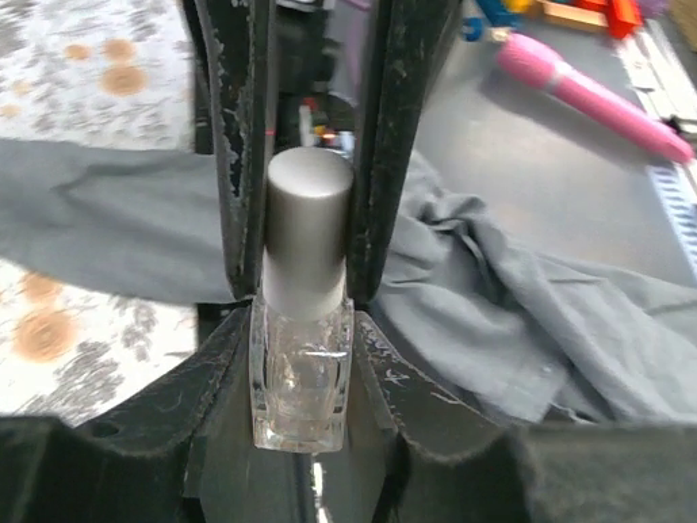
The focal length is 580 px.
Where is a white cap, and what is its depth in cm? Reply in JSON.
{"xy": [311, 172], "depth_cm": 9.8}
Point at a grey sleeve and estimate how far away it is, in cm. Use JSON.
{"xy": [96, 216], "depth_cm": 43.9}
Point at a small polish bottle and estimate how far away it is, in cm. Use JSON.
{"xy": [303, 308], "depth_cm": 10.7}
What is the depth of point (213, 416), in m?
0.086
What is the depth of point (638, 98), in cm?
68.6
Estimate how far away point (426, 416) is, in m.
0.081
